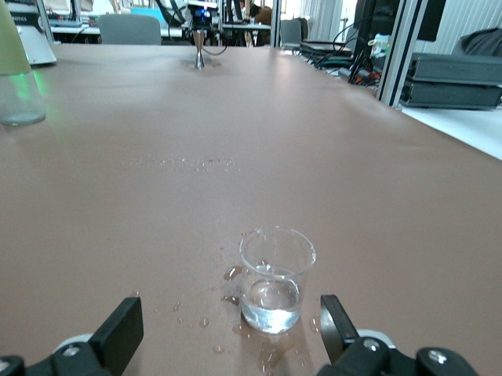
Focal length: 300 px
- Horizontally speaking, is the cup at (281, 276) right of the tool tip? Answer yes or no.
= yes
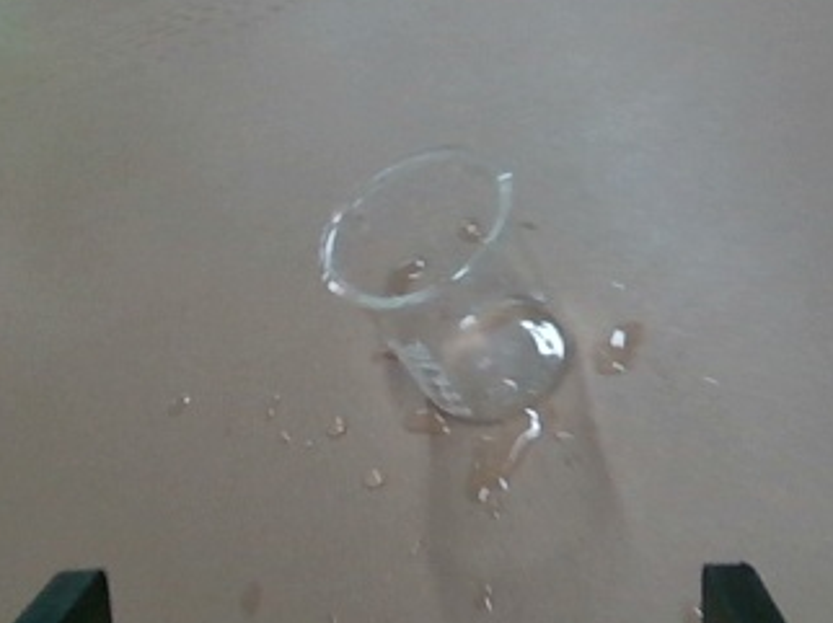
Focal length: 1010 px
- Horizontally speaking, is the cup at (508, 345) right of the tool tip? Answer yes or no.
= yes
